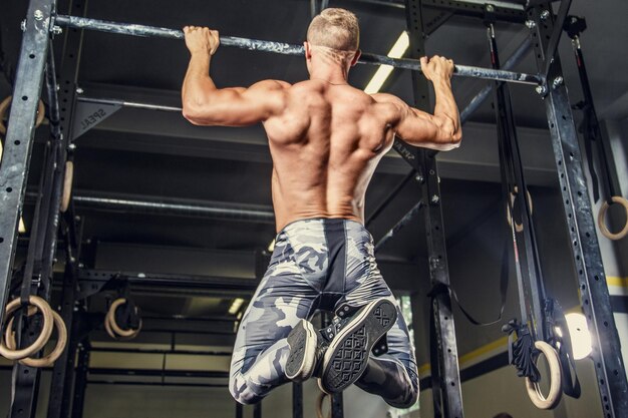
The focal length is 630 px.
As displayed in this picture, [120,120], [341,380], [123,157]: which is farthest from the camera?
[123,157]

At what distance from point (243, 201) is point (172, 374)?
2511 mm

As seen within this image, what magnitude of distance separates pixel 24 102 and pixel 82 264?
19.3 feet

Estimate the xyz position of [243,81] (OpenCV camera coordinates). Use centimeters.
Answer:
(-69, -125, 614)

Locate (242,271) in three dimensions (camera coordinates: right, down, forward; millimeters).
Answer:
(-1153, 1000, 10055)

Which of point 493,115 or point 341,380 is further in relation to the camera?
point 493,115

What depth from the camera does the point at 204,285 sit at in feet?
20.6

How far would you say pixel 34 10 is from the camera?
2.33m

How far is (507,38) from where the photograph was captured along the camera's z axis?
5.59 metres

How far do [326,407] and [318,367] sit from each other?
31.0 ft

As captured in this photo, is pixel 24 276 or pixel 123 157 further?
pixel 123 157

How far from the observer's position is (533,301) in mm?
2711

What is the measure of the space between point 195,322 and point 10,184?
1150 cm

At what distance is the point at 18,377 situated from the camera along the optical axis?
309cm

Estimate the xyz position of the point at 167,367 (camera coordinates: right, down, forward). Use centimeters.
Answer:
(-296, 320, 1262)

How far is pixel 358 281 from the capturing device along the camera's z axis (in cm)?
221

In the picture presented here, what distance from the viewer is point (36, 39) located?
2279 millimetres

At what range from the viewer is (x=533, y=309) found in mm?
2752

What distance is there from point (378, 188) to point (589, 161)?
4540 millimetres

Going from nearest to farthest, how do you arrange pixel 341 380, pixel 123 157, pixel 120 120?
pixel 341 380, pixel 120 120, pixel 123 157

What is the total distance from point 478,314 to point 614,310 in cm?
284

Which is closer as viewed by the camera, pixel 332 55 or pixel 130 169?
pixel 332 55

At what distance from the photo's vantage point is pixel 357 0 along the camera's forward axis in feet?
16.6
